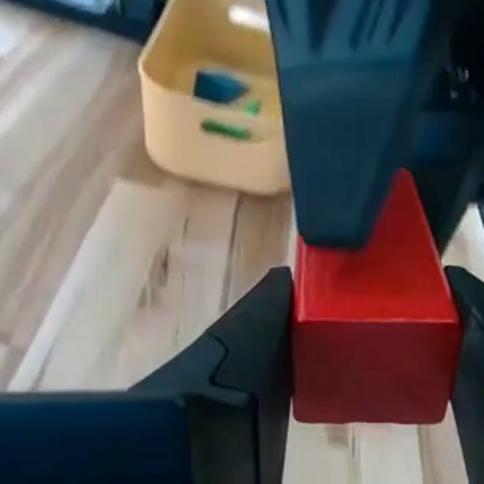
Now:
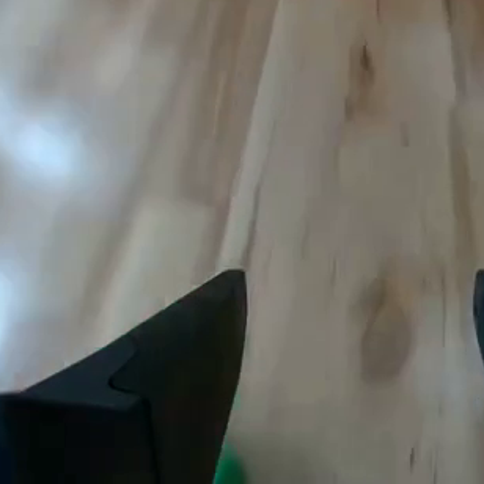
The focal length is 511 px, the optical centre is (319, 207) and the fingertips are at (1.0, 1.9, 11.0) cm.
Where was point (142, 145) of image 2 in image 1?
out of view
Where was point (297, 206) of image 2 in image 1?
[81, 368]
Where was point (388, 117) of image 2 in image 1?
[168, 316]
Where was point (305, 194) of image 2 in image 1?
[90, 359]
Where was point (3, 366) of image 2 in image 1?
out of view
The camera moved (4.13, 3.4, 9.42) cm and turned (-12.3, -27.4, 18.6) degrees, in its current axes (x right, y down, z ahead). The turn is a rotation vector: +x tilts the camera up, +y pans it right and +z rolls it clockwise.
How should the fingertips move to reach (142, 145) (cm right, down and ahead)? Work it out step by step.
In image 1: out of view, so can't triangulate
Depth by eye ≈ 22.8 cm
Right of the camera = (x - centre x) · depth / focal length = (142 - 319) · 22.8 / 511 = -7.9 cm
Down from the camera = (y - centre y) · depth / focal length = (145 - 207) · 22.8 / 511 = -2.8 cm
From the fingertips = (right, down, depth) - fingertips = (-7.9, -2.8, 22.8) - (1.0, 1.9, 11.0) = (-8.9, -4.7, 11.8) cm
If I closed now, would that point be between the fingertips? no
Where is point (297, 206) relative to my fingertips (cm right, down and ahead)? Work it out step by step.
In image 1: (81, 368)
Lens distortion: small
With the camera's turn undone = (81, 368) rotated by (12.3, 27.4, -18.6) degrees = (380, 268)
Parallax in x = 380 - 297 = 83 px
Pixels from centre = 380 - 319 = 61 px
Depth = (focal length · move right - pixels from centre · move ahead) / parallax = (511 · 4.13 - 61 · 9.42) / 83 = (2110.43 - 574.62) / 83 = 1535.81 / 83 = 18.5 cm
Right of the camera = (x - centre x) · depth / focal length = (297 - 319) · 18.5 / 511 = -0.8 cm
Down from the camera = (y - centre y) · depth / focal length = (206 - 207) · 18.5 / 511 = 0.0 cm
From the fingertips = (right, down, depth) - fingertips = (-0.8, 0.0, 18.5) - (1.0, 1.9, 11.0) = (-1.8, -1.9, 7.5) cm
If I closed now, would that point be between the fingertips? no
